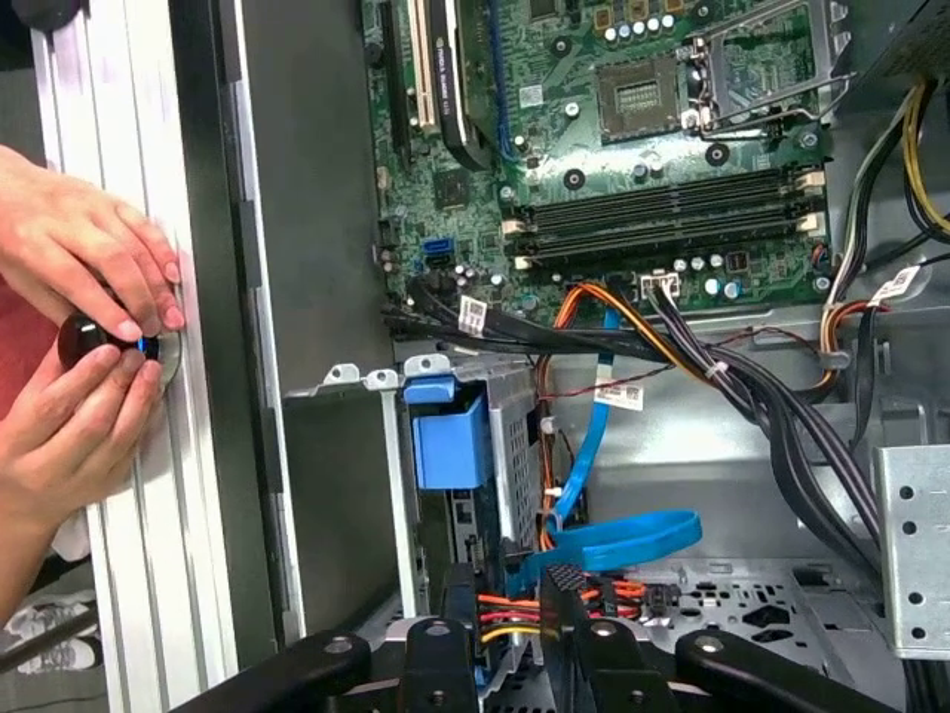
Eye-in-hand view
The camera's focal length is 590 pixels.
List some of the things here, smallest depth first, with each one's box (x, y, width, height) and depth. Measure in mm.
- silver metal bracket: [876, 446, 74, 215]; 164 mm
- blue plastic latch: [506, 511, 196, 85]; 177 mm
- blue plastic latch: [404, 376, 89, 114]; 208 mm
- black cable bundle: [837, 123, 65, 177]; 276 mm
- blue flat cable: [548, 309, 72, 221]; 283 mm
- silver metal bracket: [692, 0, 162, 135]; 304 mm
- green computer motherboard: [364, 0, 466, 321]; 328 mm
- sneaker: [18, 636, 84, 38]; 1545 mm
- sneaker: [4, 590, 91, 50]; 1555 mm

